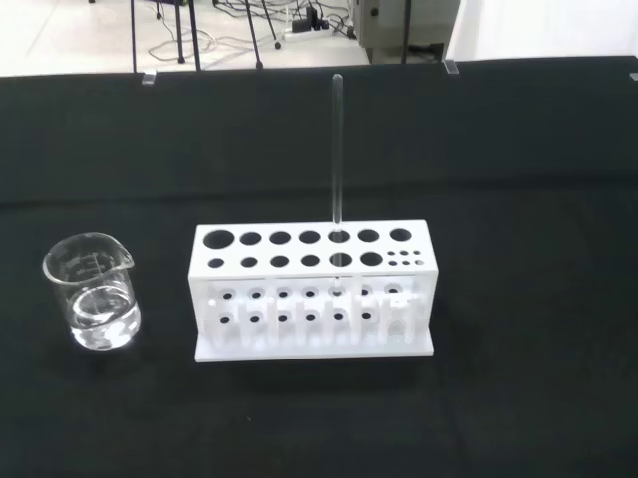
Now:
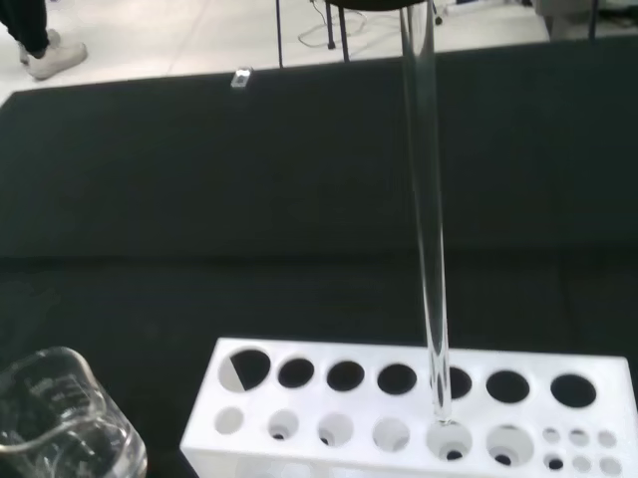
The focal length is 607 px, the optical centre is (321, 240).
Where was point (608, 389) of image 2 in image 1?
[417, 233]
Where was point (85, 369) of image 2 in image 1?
[116, 242]
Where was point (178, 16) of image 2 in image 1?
[21, 23]
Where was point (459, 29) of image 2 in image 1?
[297, 52]
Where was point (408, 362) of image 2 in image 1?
[314, 229]
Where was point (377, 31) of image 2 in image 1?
[224, 50]
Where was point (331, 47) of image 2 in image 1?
[181, 61]
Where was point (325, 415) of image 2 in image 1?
[272, 255]
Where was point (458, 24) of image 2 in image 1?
[295, 48]
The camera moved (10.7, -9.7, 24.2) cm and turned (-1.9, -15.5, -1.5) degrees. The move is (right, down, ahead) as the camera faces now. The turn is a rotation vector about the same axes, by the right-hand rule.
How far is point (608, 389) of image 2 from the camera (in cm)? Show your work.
In image 1: (417, 233)
Lens distortion: small
Without the rotation = (417, 233) rotated by (1.9, 15.5, 1.5) degrees = (598, 216)
Shift in y = 216 − 389 = -173 px
Pixels from centre = 216 − 240 = -24 px
Depth = (focal length × move down − pixels from centre × move ahead) / shift = (607 × (-9.7) − (-24) × 24.2) / (-173) = (-5887.9 − (-580.8)) / (-173) = -5307.1 / (-173) = 30.7 cm
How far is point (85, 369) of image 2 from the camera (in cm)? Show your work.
In image 1: (116, 242)
Lens distortion: small
Without the rotation = (116, 242) rotated by (1.9, 15.5, 1.5) degrees = (288, 219)
Shift in x = 288 − 85 = 203 px
Pixels from centre = 288 − 321 = -33 px
Depth = (focal length × move right − pixels from centre × move ahead) / shift = (607 × 10.7 − (-33) × 24.2) / 203 = (6494.9 − (-798.6)) / 203 = 7293.5 / 203 = 35.9 cm
